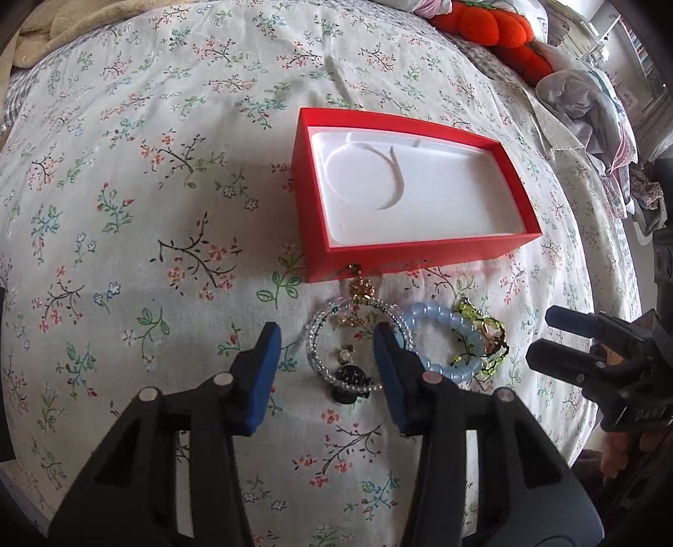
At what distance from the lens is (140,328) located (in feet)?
0.406

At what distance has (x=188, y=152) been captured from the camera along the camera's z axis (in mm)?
165

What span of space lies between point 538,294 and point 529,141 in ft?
1.127

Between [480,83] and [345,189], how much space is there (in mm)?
427

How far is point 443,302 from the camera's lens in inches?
6.84

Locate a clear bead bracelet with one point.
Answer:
[312, 343]

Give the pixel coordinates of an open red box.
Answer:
(403, 261)

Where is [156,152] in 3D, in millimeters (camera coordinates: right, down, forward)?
(-133, -88, 158)

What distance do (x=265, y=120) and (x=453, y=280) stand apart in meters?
0.193

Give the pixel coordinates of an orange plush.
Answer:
[492, 25]

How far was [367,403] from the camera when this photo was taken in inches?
5.81

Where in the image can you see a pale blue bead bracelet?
(438, 313)

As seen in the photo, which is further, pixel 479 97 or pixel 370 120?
pixel 479 97

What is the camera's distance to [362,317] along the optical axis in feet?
0.540

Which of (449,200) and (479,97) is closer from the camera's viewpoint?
(449,200)

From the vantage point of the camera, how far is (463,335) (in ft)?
0.548

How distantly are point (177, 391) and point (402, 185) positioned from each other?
0.621 ft

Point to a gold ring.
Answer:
(492, 334)

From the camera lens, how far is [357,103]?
0.214 meters

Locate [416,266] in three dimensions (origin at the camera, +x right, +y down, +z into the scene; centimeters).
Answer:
(6.2, 0.1, 16.9)

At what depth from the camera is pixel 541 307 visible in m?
0.204
